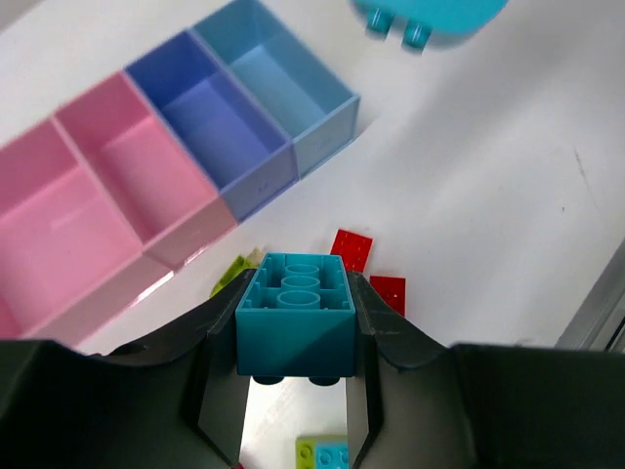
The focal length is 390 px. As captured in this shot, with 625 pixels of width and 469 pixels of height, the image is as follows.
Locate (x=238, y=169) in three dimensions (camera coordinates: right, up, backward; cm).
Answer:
(-7.6, 7.1, -39.6)

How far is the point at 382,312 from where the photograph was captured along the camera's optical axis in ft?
0.33

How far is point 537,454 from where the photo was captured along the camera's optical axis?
2.9 centimetres

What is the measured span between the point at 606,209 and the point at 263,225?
0.34m

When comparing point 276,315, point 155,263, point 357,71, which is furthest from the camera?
point 357,71

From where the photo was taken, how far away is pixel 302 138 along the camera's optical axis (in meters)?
0.32

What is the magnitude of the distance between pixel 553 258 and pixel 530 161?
102 mm

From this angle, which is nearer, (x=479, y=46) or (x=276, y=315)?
(x=276, y=315)

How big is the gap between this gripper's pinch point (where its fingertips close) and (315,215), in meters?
0.23

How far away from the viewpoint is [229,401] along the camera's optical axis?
3.85 inches

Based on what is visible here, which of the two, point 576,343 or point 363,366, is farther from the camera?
point 576,343

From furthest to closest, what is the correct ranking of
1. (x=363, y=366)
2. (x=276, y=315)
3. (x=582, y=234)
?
1. (x=582, y=234)
2. (x=276, y=315)
3. (x=363, y=366)

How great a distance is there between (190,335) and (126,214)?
0.28 metres

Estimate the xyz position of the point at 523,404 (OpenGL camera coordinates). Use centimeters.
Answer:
(1.7, -1.3, -3.1)

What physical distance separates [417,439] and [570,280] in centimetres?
38.2

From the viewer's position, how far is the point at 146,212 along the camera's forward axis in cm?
38.2

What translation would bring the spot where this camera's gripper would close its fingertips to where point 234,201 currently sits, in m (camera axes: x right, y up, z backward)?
(-0.062, 0.048, -0.187)

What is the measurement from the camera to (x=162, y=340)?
0.265 ft

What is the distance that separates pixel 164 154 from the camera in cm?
40.2

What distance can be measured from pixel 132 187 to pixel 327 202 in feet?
0.66

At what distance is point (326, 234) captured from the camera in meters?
0.37

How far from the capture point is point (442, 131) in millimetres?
403

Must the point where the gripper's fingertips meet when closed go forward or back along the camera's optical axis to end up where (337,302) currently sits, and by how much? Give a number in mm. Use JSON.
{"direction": "back", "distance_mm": 29}

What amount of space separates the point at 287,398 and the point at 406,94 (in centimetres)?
33.3

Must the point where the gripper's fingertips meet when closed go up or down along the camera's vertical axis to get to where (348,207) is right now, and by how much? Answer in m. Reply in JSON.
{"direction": "up", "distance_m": 0.047}

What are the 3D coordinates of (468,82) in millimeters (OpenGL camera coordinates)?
(172, 172, -421)

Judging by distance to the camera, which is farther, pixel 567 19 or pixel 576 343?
pixel 567 19
